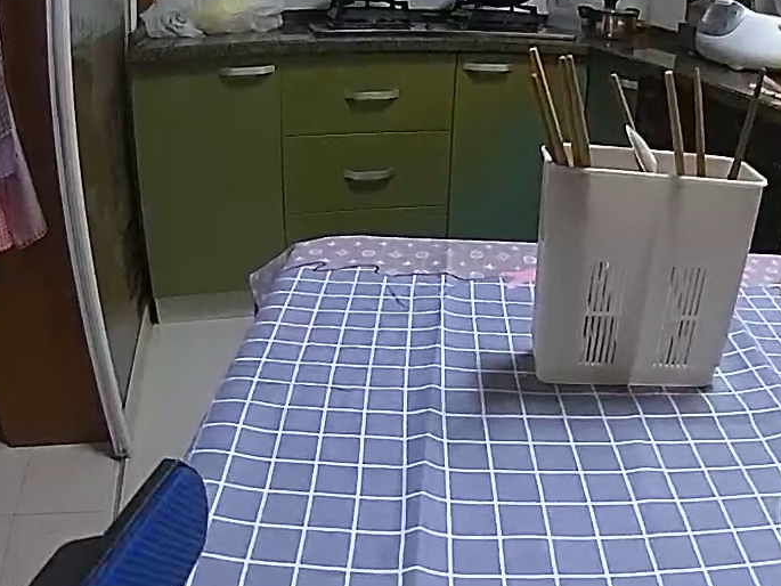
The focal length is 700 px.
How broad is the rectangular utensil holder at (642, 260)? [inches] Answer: 5.5 in.
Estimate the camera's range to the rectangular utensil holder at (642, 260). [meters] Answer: 0.451 m.
